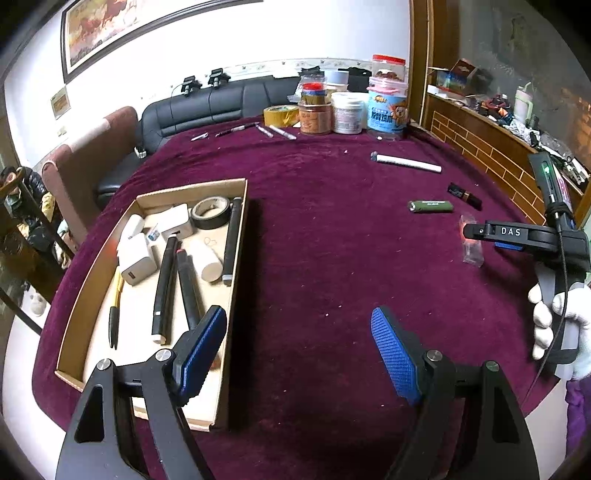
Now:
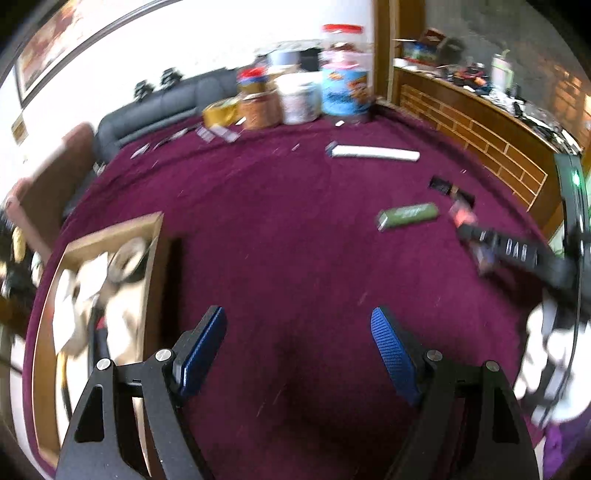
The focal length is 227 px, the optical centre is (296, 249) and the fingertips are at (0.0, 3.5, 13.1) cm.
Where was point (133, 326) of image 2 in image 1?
[219, 257]
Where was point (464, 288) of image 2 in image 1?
[472, 273]
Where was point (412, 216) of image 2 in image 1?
[434, 205]
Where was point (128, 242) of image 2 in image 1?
[209, 197]
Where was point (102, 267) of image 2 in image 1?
[183, 211]
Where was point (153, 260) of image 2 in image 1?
[242, 208]
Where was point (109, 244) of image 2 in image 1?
[188, 197]
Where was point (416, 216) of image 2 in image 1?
[438, 206]
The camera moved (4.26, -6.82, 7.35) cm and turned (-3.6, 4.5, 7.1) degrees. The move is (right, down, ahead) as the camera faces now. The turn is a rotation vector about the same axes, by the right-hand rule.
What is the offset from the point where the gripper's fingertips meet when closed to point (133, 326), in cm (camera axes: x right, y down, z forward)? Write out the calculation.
In image 1: (219, 257)
Lens distortion: too large to triangulate
Depth by eye ~ 16.5 cm
Right of the camera ~ -15.5 cm
Down from the camera ~ 7.3 cm
From the fingertips = (right, down, depth) - fingertips = (-15.5, 7.3, 16.5) - (0.0, 3.5, 13.1) = (-15.5, 3.8, 3.4) cm
Between the fingers? no
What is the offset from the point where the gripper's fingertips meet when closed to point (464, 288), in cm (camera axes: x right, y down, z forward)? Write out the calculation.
In image 1: (472, 273)
Lens distortion: too large to triangulate
Depth by eye ~ 17.7 cm
Right of the camera ~ 16.6 cm
Down from the camera ~ 3.9 cm
From the fingertips = (right, down, depth) - fingertips = (16.6, 3.9, 17.7) - (0.0, 3.5, 13.1) = (16.6, 0.4, 4.6) cm
Between the fingers? no
